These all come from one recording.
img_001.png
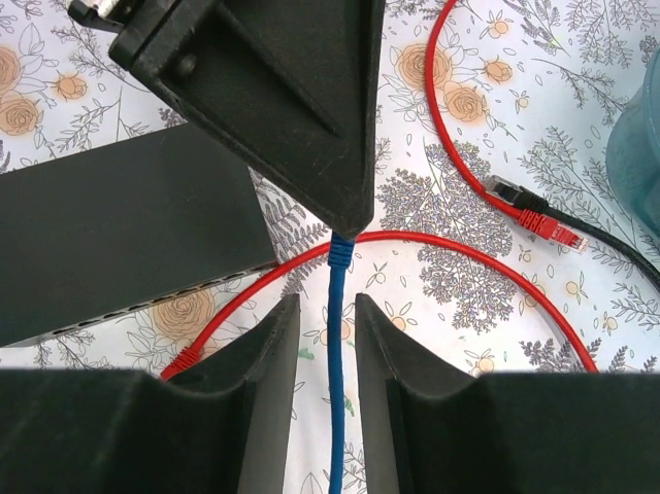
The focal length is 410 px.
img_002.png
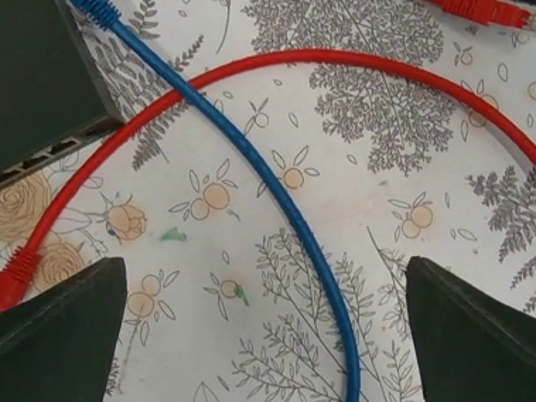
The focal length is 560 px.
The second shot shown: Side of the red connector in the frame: left.
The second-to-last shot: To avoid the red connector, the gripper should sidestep left.
